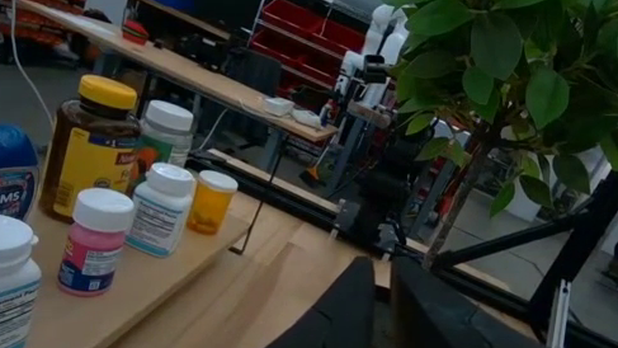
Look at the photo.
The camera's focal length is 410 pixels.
Operator: How much should the hand move in the plane normal to the approach direction to point right at the yellow cap located at [102, 90]?
A) 234 mm to the left and 30 mm down B) 234 mm to the right and 30 mm up C) 234 mm to the left and 30 mm up D) 234 mm to the right and 30 mm down
Robot: C
Operator: remaining gripper advance to the yellow cap located at [102, 90]?
A) 175 mm B) 284 mm C) 460 mm
Robot: B
